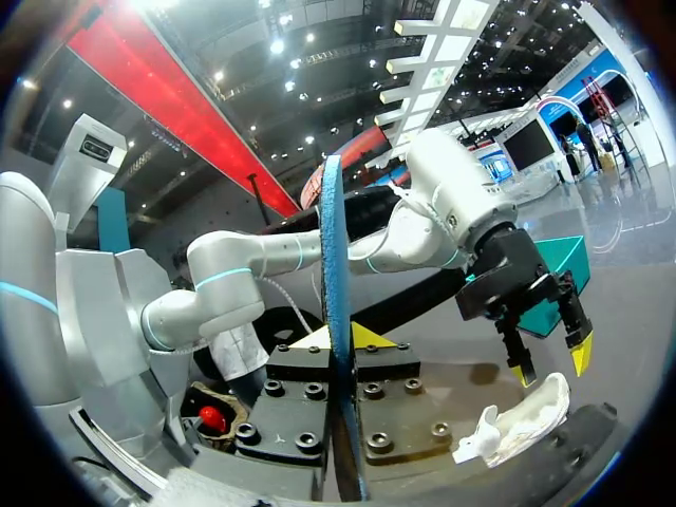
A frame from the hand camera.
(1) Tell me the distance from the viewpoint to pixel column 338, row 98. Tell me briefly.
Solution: The depth is 5.82 m.
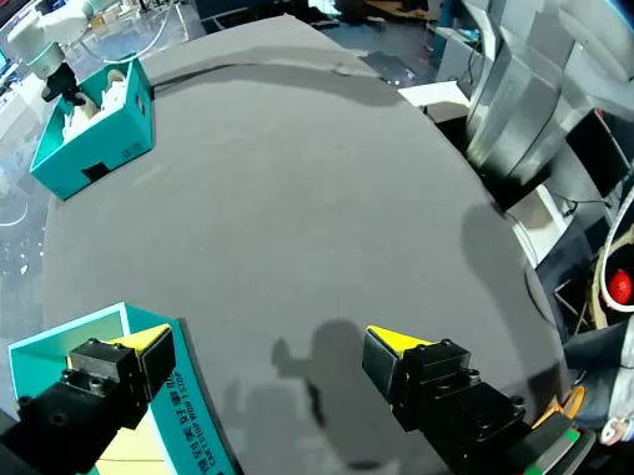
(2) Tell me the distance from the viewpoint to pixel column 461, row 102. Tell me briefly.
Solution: The depth is 0.92 m.
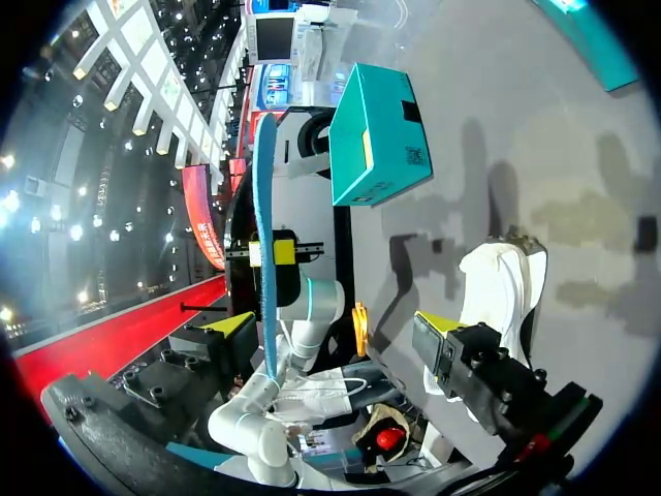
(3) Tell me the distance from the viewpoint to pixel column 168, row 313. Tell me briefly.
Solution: The depth is 4.95 m.
